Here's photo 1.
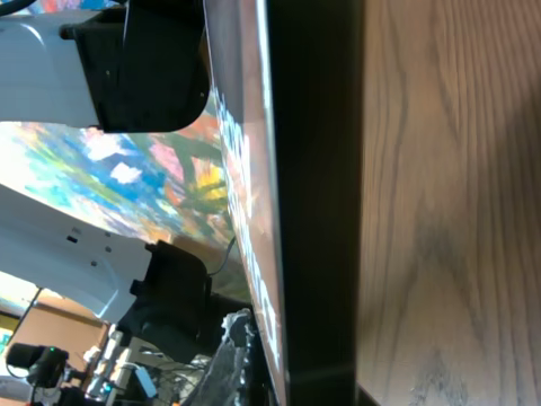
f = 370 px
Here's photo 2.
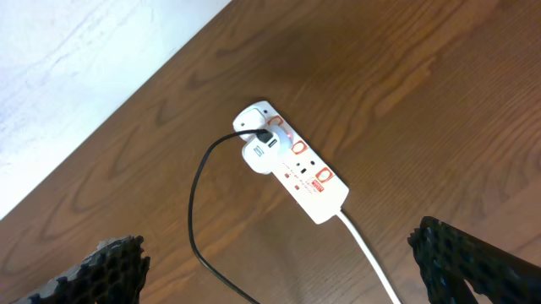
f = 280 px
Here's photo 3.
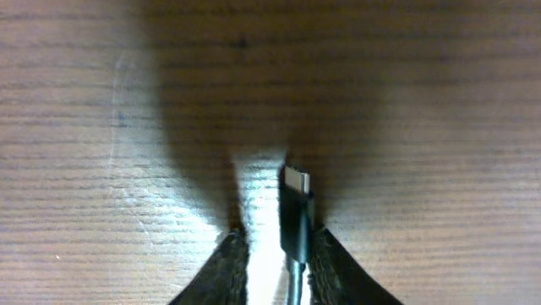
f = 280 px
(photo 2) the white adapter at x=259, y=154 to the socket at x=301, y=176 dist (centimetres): 7
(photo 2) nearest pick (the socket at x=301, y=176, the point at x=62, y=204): socket at x=301, y=176
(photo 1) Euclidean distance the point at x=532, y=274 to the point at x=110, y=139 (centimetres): 117
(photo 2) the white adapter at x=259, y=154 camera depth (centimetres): 38
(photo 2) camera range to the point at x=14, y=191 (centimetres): 54
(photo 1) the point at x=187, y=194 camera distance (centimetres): 134
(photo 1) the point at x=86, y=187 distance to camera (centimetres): 145
